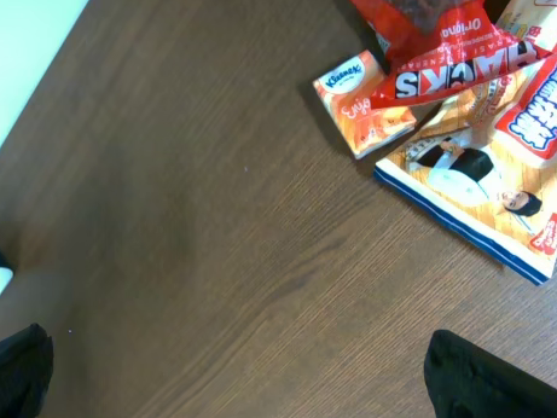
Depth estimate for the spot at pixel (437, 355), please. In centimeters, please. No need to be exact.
9

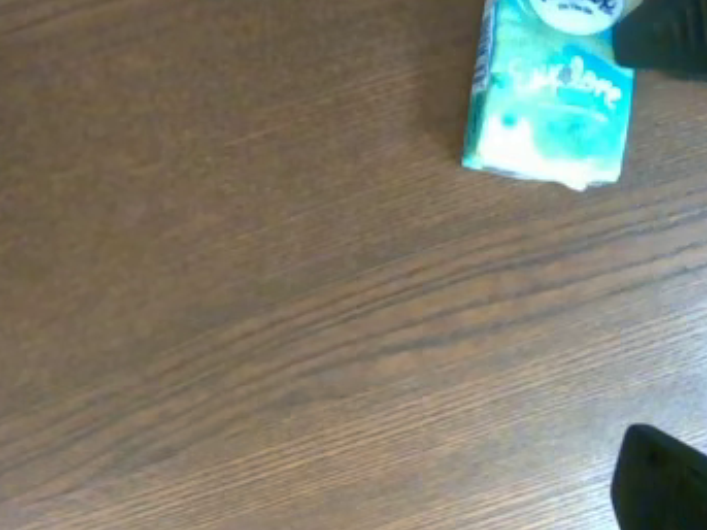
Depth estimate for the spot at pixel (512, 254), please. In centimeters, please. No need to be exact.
27

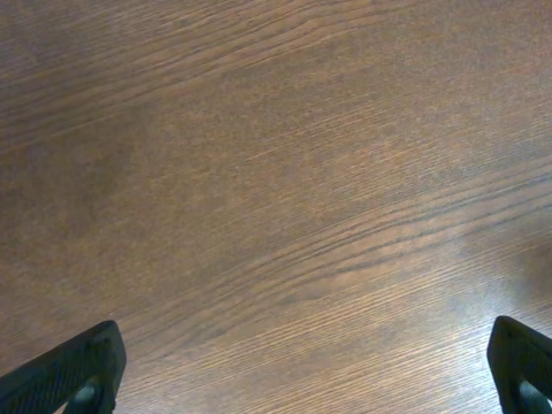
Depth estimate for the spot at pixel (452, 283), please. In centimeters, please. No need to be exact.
26

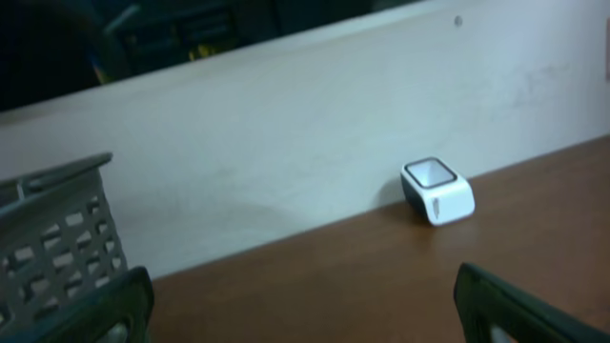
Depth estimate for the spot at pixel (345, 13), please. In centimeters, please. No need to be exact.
59

